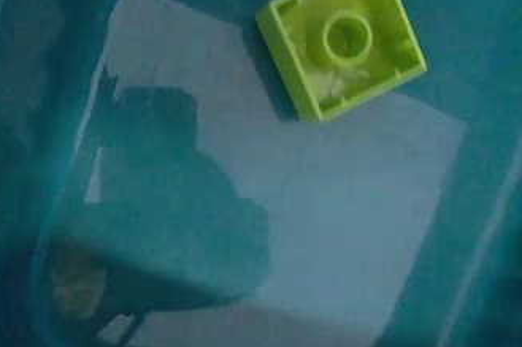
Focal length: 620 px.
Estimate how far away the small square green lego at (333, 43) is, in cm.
15.7
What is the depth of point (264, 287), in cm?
18.7
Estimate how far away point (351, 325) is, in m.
0.194
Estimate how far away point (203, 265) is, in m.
0.183
